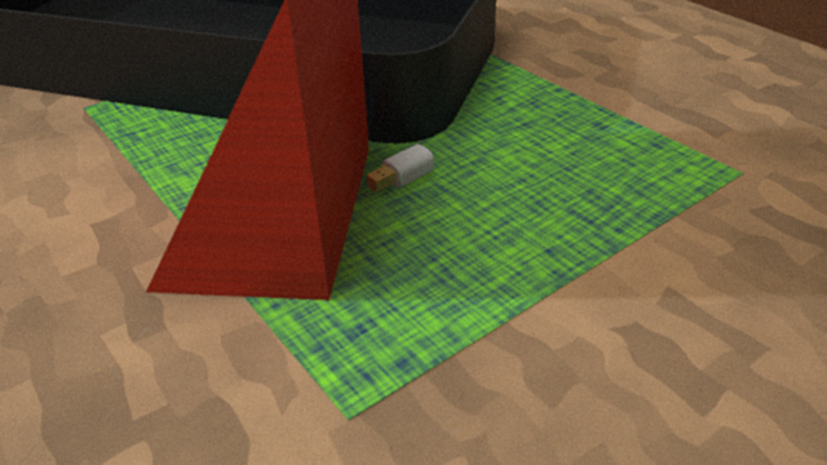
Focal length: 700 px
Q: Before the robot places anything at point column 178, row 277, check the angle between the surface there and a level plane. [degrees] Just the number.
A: 90
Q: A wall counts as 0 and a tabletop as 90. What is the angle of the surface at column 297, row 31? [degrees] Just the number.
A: 1
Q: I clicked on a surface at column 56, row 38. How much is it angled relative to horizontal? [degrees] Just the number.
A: 90
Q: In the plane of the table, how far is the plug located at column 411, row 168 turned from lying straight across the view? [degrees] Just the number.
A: 42
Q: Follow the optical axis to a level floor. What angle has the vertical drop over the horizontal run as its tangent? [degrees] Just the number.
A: 39
